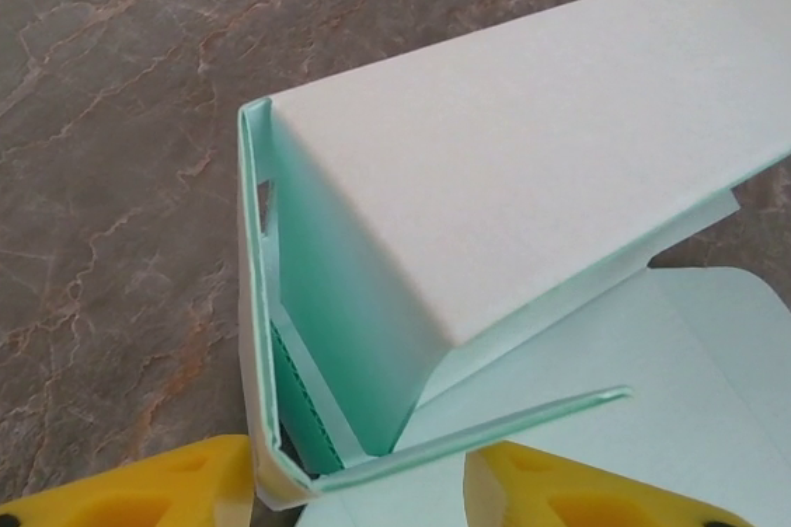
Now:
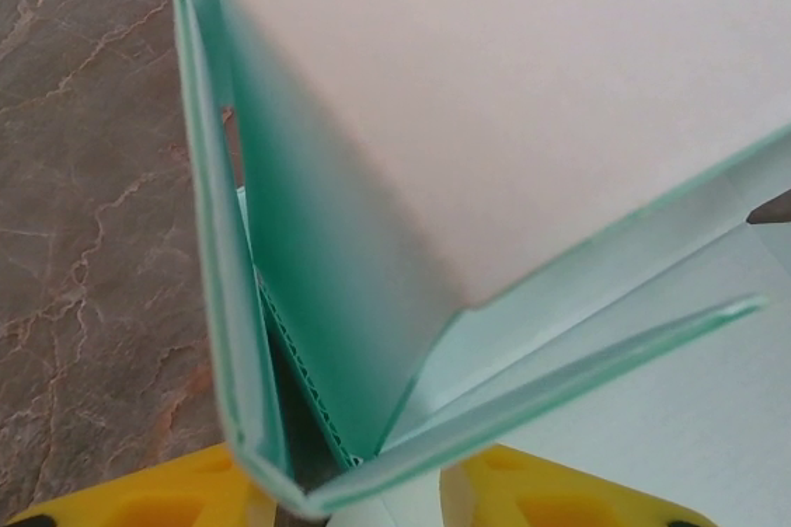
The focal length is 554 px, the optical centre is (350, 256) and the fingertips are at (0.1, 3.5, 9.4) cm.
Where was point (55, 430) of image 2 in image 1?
[49, 425]
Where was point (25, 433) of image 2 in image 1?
[23, 427]
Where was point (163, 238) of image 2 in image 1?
[148, 264]
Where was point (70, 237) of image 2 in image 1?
[67, 260]
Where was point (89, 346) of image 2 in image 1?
[81, 353]
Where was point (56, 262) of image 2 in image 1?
[54, 281]
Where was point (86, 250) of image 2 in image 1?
[80, 271]
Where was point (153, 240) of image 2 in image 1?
[139, 264]
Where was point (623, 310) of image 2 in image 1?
[546, 341]
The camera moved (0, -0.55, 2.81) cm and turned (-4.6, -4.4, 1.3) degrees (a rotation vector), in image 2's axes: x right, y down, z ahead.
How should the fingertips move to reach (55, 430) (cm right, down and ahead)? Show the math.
In image 1: (49, 425)
Lens distortion: small
With the camera's turn undone = (49, 425) rotated by (4.6, 4.4, -1.3) degrees = (111, 378)
Disparity in x = 111 − 55 = 56 px
Pixels from centre = 111 − 350 = -239 px
Depth = (focal length × move right − pixels from centre × move ahead) ÷ disparity = (554 × 0 − (-239) × 2.81) ÷ 56 = (0 − (-671.59)) ÷ 56 = 671.59 ÷ 56 = 12.0 cm
Right of the camera = (x − centre x) × depth ÷ focal length = (55 − 350) × 12.0 ÷ 554 = -6.4 cm
Down from the camera = (y − centre y) × depth ÷ focal length = (430 − 256) × 12.0 ÷ 554 = 3.8 cm
From the fingertips = (right, down, depth) − fingertips = (-6.4, 3.8, 12.0) − (0.1, 3.5, 9.4) = (-6.5, 0.3, 2.6) cm
Between the fingers? no
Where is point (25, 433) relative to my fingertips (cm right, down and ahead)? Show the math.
In image 1: (23, 427)
Lens distortion: small
With the camera's turn undone = (23, 427) rotated by (4.6, 4.4, -1.3) degrees = (87, 380)
Disparity in x = 87 − 25 = 62 px
Pixels from centre = 87 − 350 = -263 px
Depth = (focal length × move right − pixels from centre × move ahead) ÷ disparity = (554 × 0 − (-263) × 2.81) ÷ 62 = (0 − (-739.03)) ÷ 62 = 739.03 ÷ 62 = 11.9 cm
Right of the camera ≈ -7.1 cm
Down from the camera ≈ 3.9 cm
From the fingertips = (right, down, depth) − fingertips = (-7.1, 3.9, 11.9) − (0.1, 3.5, 9.4) = (-7.2, 0.4, 2.5) cm
Between the fingers? no
